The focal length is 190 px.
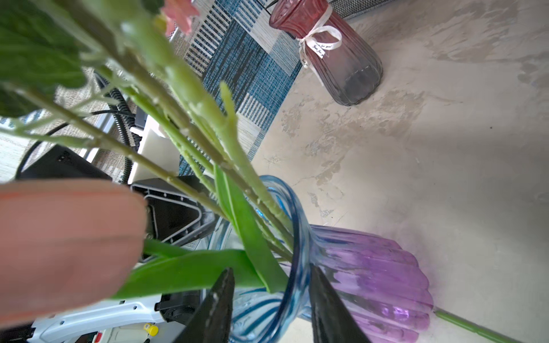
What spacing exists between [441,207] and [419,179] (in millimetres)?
42

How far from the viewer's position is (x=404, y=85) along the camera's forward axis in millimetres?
334

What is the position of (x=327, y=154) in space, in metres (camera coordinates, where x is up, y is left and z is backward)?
(0.029, -0.117, -0.405)

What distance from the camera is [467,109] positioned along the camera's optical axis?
250 millimetres

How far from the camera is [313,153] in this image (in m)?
0.44

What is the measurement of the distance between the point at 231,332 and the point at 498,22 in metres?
0.46

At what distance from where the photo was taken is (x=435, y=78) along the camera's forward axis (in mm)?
297

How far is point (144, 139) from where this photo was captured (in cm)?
18.8

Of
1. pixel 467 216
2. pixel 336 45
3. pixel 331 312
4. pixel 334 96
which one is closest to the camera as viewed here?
pixel 331 312

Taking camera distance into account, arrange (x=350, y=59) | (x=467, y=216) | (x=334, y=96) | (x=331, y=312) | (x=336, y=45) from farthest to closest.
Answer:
1. (x=334, y=96)
2. (x=350, y=59)
3. (x=336, y=45)
4. (x=467, y=216)
5. (x=331, y=312)

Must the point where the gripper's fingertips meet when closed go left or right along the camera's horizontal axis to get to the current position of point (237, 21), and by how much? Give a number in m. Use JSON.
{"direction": "left", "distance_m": 0.102}

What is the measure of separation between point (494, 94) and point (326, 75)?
225mm

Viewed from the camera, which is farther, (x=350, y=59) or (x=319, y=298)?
(x=350, y=59)

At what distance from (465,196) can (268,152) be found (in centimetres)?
44.5

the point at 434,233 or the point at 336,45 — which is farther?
the point at 336,45

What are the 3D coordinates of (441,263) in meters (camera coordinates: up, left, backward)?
(-0.096, -0.187, -0.211)

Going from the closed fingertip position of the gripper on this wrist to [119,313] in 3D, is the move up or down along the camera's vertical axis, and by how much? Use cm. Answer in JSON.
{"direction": "down", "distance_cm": 18.7}

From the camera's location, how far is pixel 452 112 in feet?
0.86

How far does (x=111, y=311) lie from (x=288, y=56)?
79.0cm

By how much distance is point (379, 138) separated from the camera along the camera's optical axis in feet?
1.08

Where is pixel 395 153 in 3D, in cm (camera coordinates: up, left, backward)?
(2.3, -19.1, -29.8)

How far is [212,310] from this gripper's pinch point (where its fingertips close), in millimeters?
34

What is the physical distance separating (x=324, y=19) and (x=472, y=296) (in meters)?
0.37

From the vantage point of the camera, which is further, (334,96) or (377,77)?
(334,96)

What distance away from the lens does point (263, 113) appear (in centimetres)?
71.2

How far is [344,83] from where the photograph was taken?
359 millimetres

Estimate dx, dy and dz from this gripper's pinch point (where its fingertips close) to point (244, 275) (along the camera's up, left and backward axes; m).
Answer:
(-0.004, 0.014, -0.011)
